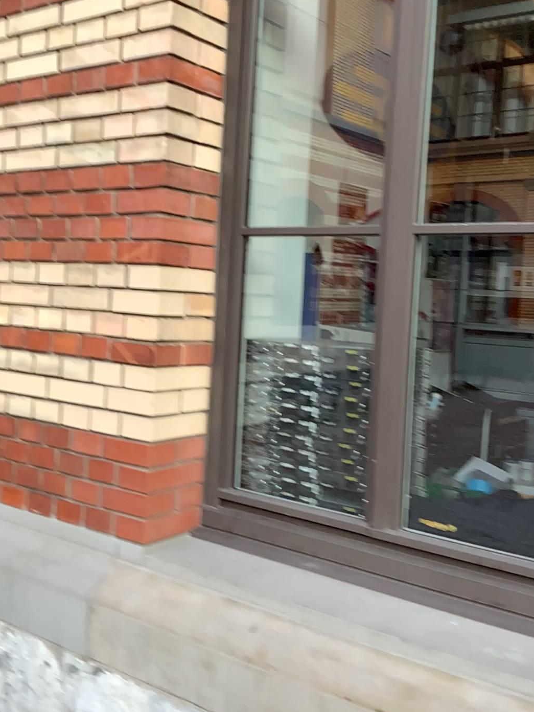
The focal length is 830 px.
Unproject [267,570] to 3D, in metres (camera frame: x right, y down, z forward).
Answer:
(0.00, 0.55, 2.18)

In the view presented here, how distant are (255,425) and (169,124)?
35.8 inches

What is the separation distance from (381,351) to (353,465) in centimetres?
35

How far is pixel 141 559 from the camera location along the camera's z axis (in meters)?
2.27

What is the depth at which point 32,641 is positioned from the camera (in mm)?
2462

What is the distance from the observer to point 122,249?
2.36 meters

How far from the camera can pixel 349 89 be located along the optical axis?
392cm

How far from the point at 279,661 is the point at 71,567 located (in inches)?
28.6

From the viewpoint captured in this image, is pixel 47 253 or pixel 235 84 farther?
pixel 47 253

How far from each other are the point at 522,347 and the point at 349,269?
141 cm

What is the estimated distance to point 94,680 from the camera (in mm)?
2285

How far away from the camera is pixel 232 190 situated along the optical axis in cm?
235

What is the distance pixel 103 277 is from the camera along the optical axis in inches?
93.9

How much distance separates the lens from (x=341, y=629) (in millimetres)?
1908

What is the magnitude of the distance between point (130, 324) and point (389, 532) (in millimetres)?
904

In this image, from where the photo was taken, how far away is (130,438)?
2.36 m

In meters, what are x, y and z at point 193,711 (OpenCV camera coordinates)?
(-0.18, 0.87, 2.07)

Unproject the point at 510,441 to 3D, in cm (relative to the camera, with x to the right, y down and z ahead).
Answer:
(120, 42, 422)

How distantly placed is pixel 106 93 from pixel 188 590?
1.40 m
